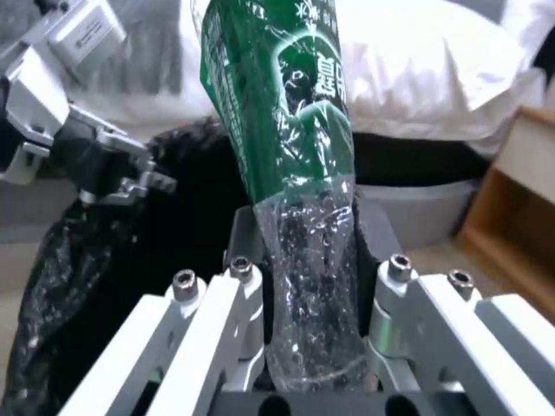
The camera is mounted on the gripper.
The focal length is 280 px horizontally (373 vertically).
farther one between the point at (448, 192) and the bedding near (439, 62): point at (448, 192)
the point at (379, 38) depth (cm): 72
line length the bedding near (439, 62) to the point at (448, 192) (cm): 40
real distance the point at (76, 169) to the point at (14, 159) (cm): 3
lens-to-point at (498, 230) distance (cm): 114
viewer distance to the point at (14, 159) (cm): 18
